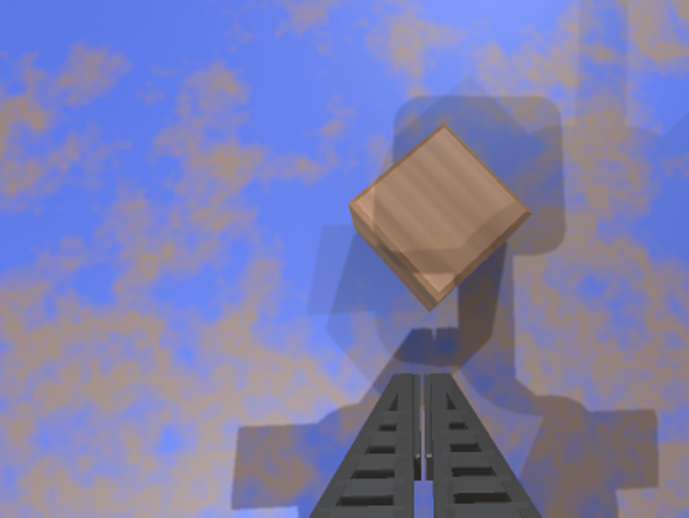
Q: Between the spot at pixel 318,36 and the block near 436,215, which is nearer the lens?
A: the block near 436,215
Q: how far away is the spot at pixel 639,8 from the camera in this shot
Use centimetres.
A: 17.4 cm
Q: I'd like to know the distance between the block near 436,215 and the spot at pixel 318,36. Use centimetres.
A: 8.0 cm
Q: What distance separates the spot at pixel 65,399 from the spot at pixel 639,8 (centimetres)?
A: 20.4 cm
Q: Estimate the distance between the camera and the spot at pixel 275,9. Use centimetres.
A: 18.2 cm
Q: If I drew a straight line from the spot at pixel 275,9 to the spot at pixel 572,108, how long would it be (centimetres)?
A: 9.8 cm
